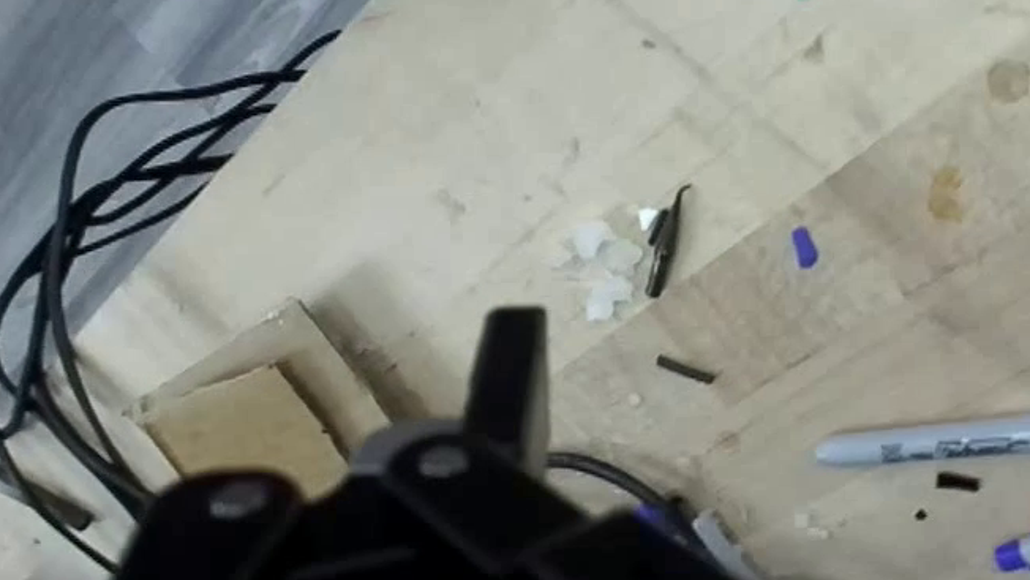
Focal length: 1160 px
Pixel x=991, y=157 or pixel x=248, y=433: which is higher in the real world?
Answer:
pixel x=248, y=433
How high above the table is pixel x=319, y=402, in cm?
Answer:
2 cm
